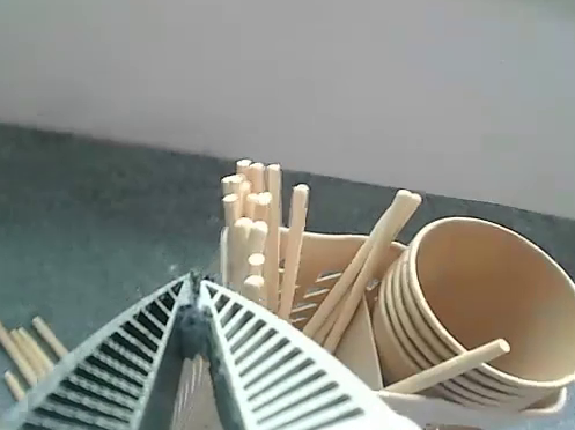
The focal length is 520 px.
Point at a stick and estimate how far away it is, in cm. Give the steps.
Location: (467, 361)
Edge pixels: (396, 392), (508, 343)
Apparent span = sqrt((508 - 396)^2 + (392 - 343)^2) = 122 px
Real span ≈ 4.4 cm
Depth = focal length * real span / apparent span = 520 * 4.4 / 122 = 18.8 cm
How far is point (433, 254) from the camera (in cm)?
23.5
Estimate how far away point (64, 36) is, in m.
0.385
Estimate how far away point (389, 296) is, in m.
0.218
